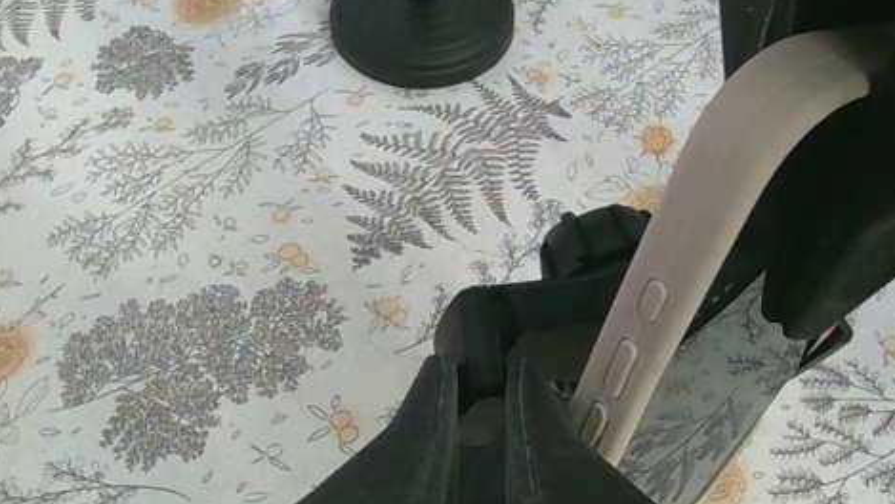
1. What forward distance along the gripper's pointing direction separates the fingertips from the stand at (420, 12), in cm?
35.0 cm
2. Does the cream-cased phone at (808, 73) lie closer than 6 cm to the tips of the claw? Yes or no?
No
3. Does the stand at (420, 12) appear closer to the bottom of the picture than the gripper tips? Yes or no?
No
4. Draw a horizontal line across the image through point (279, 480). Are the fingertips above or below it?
Above
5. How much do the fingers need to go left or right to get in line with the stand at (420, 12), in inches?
Left: 1.8 in
